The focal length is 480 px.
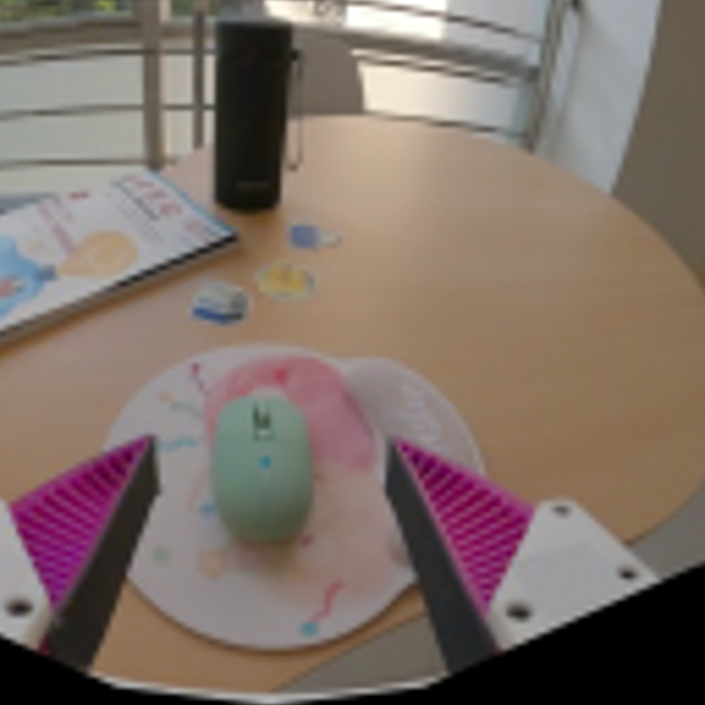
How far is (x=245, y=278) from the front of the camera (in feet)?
1.414

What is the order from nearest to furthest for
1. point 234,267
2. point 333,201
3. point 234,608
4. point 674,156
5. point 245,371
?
point 234,608 < point 245,371 < point 234,267 < point 333,201 < point 674,156

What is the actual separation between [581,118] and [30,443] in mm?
1931

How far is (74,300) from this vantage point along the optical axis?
1.161 ft

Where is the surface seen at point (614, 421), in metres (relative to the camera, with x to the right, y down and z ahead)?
(0.234, 0.070, 0.379)

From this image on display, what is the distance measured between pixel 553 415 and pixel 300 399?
208 mm

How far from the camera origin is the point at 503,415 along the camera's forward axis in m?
0.366

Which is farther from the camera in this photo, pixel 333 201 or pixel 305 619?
pixel 333 201

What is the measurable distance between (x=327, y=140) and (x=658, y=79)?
133.5 cm

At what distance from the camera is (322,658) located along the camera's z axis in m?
0.223

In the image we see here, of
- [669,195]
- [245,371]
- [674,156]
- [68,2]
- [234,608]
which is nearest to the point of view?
[234,608]

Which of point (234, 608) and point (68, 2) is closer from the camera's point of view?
point (234, 608)

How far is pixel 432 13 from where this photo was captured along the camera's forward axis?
4.567ft

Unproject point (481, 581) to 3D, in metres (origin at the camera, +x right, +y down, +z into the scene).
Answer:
(0.027, 0.046, 0.086)

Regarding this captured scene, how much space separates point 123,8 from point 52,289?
1.454m

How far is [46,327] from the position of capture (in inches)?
13.34

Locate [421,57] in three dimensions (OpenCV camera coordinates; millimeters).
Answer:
(301, -1079, 1557)

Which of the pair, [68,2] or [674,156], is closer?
[68,2]

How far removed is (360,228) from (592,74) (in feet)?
5.066

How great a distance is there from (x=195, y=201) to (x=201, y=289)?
0.146m

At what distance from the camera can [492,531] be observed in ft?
0.339

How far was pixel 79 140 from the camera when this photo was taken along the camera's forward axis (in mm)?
1460

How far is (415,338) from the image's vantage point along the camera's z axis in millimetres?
413
